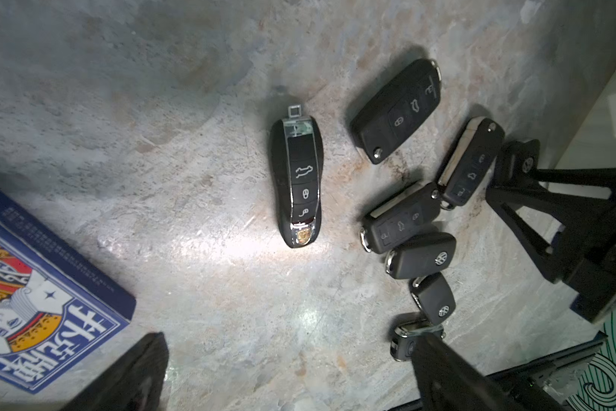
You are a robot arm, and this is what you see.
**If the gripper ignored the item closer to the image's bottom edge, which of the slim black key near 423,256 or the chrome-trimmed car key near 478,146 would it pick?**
the chrome-trimmed car key

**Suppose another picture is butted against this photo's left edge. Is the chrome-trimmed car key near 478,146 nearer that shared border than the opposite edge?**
no

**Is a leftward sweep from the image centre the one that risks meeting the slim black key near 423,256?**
no

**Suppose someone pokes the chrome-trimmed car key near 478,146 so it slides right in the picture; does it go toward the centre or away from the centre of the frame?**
away from the centre

